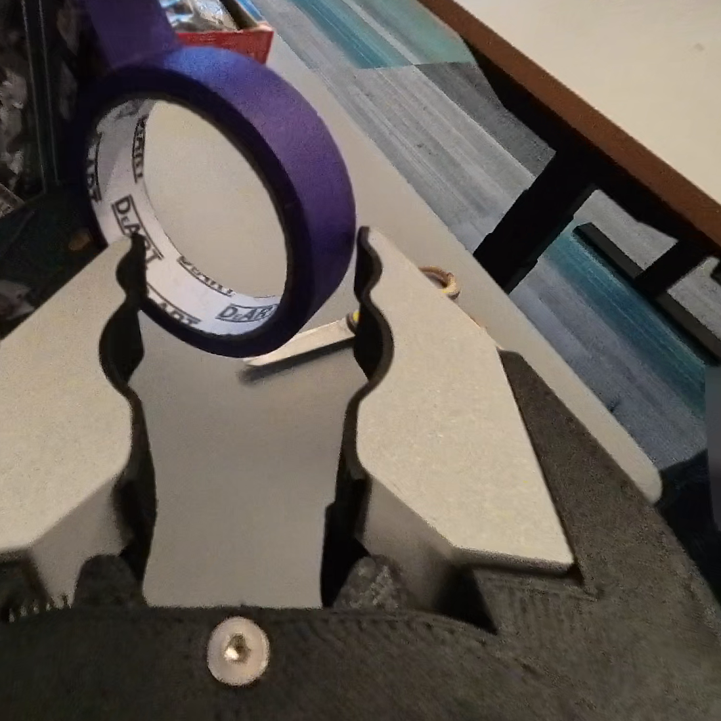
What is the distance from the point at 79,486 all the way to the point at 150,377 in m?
0.271

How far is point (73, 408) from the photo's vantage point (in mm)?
76

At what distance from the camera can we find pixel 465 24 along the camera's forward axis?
74.3 cm

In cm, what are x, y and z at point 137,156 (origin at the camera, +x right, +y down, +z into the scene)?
(-8.0, -7.3, 17.1)

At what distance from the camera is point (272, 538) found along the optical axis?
301mm

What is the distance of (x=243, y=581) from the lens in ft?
0.933

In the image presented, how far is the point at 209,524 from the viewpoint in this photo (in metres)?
0.291

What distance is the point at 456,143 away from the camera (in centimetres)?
204.5

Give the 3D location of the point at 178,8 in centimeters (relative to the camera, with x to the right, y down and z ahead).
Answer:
(-19.6, -38.4, 50.1)

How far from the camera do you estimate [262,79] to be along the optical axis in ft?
0.422

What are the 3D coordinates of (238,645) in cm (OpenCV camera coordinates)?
(-1.3, 2.8, 5.6)

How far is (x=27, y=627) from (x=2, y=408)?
3.7 cm

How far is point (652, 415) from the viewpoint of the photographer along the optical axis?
158.3cm

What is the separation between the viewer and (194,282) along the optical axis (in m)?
0.190
